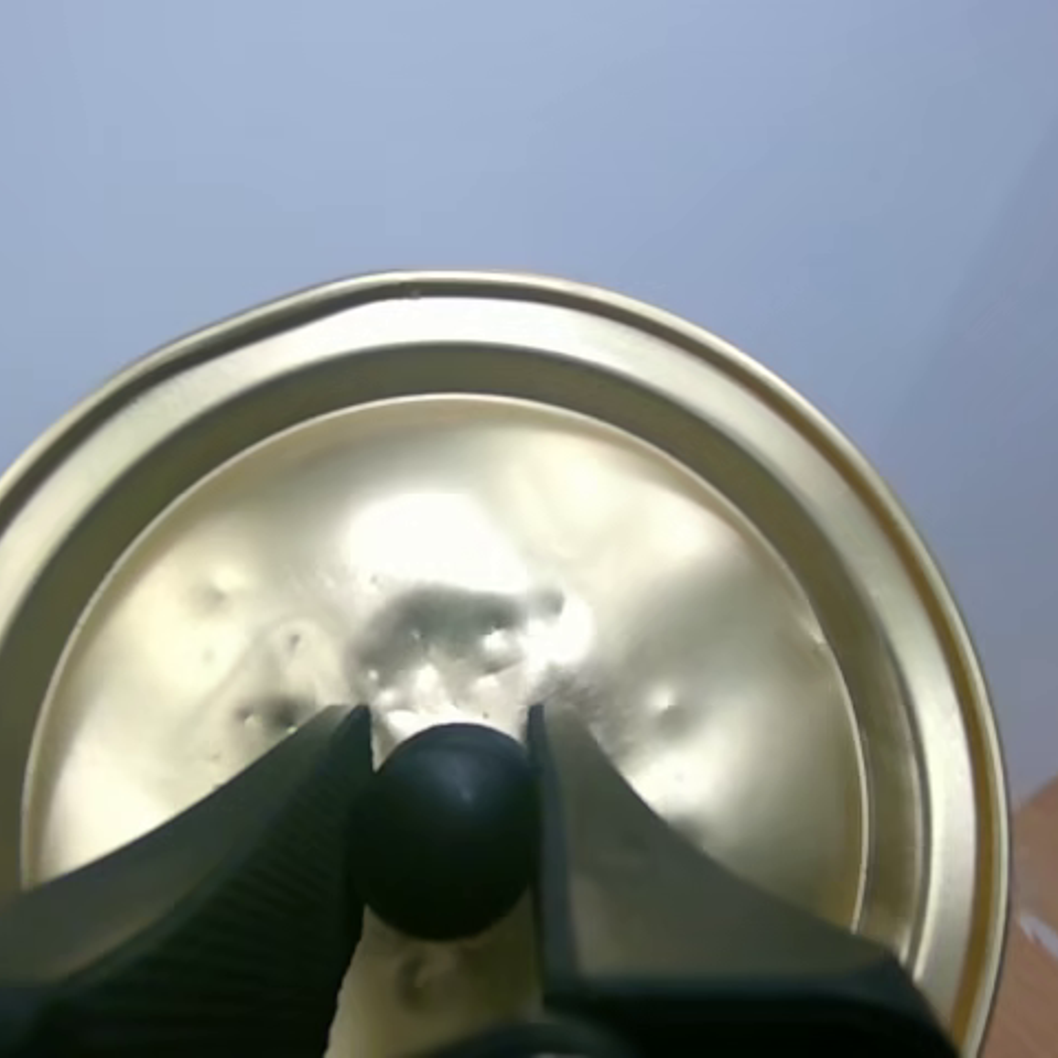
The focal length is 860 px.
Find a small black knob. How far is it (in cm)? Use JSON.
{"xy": [446, 816], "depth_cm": 11.6}
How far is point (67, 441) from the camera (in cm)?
14.4
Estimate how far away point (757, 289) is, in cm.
37.6
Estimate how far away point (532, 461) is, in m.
0.149
